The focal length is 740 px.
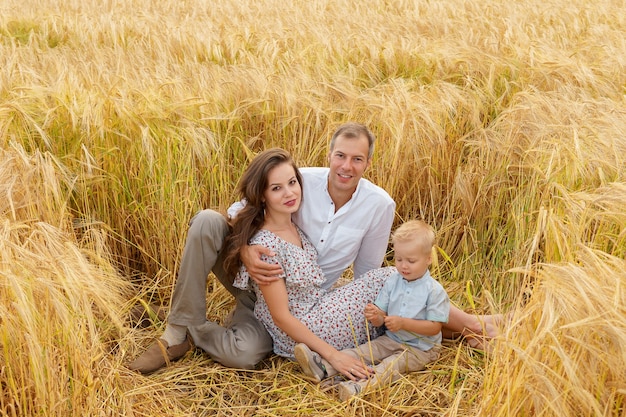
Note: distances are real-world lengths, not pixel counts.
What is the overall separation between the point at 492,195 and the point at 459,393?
1512 mm

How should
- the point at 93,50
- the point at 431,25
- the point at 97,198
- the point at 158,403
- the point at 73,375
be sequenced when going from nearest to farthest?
the point at 73,375, the point at 158,403, the point at 97,198, the point at 93,50, the point at 431,25

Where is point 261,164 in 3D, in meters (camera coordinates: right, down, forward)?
(-0.19, -0.16, 2.76)

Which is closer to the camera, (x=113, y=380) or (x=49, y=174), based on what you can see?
(x=113, y=380)

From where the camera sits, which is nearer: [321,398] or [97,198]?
[321,398]

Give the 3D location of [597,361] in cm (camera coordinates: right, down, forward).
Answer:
(62, 34, 162)

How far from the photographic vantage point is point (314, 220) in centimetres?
297

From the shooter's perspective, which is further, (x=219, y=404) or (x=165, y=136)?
(x=165, y=136)

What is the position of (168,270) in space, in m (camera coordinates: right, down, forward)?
(-0.65, 0.28, 3.32)

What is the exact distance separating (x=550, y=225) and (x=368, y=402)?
2.71ft

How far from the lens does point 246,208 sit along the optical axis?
2838 mm

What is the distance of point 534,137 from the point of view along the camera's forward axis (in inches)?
129

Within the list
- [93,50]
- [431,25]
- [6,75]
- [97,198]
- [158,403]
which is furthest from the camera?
[431,25]

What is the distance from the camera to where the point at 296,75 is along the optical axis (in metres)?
4.18

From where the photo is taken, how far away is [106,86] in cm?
396

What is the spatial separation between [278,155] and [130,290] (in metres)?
1.00

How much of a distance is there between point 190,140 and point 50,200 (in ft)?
2.46

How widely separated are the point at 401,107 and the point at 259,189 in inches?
44.9

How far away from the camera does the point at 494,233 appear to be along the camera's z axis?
131 inches

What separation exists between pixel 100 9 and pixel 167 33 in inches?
97.8

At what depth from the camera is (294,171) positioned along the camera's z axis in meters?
2.82

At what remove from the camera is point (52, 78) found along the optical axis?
3965 millimetres

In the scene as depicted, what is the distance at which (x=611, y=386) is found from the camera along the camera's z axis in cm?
163
